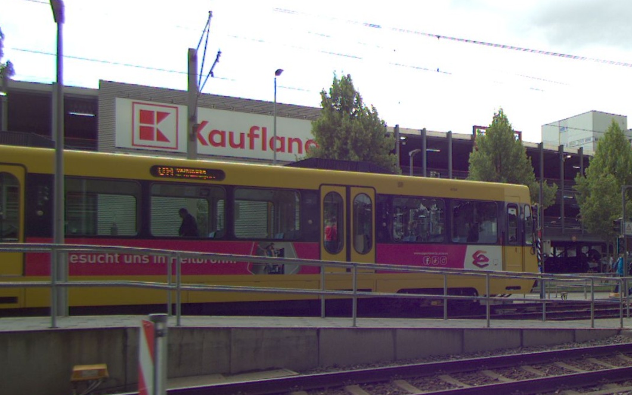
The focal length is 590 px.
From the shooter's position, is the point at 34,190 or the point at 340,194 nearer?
the point at 34,190

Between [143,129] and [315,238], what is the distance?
2718cm

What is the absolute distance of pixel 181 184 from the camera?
1550 centimetres

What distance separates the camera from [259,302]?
45.2 feet

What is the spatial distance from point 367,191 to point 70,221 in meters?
6.37

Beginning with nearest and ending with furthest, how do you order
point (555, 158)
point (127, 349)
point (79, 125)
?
1. point (127, 349)
2. point (79, 125)
3. point (555, 158)

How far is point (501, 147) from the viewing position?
3665 cm

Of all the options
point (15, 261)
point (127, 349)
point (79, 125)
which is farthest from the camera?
point (79, 125)

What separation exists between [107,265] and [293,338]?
599cm

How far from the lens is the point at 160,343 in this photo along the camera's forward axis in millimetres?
7504

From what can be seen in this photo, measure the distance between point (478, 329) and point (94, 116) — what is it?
41.3 metres

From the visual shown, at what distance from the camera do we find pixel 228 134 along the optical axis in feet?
132

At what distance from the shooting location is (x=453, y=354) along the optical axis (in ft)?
28.2

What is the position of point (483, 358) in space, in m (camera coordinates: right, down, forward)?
(2.28, 2.12, 7.67)

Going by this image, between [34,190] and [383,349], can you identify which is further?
[34,190]

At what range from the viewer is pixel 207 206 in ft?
52.0

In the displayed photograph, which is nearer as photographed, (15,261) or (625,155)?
(15,261)

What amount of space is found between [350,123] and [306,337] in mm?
23983

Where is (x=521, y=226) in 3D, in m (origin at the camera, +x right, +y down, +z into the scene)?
(5.81, 0.76, 15.95)

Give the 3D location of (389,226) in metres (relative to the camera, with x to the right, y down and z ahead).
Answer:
(1.84, 0.68, 14.62)

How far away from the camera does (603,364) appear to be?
763 cm

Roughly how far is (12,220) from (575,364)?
10.5 meters

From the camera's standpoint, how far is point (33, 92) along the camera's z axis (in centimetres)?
3742
